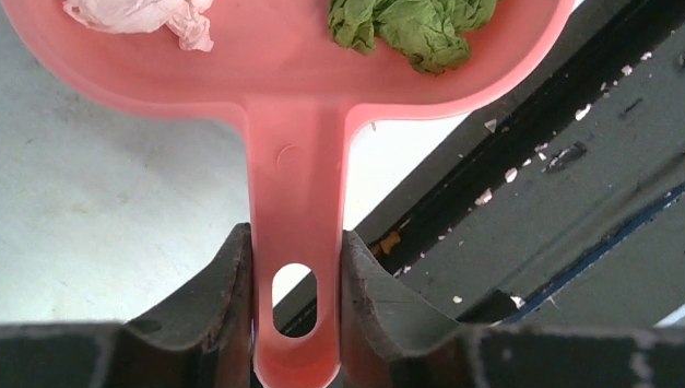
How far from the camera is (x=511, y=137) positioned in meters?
0.184

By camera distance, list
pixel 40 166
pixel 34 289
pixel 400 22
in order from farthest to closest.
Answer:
pixel 34 289
pixel 40 166
pixel 400 22

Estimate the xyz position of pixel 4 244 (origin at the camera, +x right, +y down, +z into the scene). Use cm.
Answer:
(-12.7, 1.9, 16.7)

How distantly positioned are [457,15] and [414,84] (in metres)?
0.023

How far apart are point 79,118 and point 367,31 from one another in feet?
0.325

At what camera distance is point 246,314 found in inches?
3.96

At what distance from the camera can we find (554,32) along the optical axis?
116 millimetres

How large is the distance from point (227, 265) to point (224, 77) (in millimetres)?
56

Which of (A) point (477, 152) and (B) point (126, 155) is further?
(A) point (477, 152)

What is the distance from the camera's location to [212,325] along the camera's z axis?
0.251ft

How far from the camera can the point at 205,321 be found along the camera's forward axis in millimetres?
78

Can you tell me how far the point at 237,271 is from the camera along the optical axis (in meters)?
0.104

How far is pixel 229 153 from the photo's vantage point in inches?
6.48

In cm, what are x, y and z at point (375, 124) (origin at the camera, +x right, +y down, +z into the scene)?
(1.1, -2.5, 16.8)

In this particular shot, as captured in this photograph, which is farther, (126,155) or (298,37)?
(126,155)

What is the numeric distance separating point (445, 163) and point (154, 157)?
109 millimetres

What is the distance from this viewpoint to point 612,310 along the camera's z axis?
0.732ft

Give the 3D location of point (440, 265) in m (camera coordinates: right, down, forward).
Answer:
(0.040, 0.030, 0.200)

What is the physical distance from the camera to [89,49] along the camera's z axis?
0.386 feet

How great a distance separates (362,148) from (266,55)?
5.2 centimetres

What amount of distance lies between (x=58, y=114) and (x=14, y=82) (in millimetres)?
16

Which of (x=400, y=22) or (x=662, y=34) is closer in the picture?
(x=400, y=22)

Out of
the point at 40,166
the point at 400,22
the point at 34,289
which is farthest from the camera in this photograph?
the point at 34,289
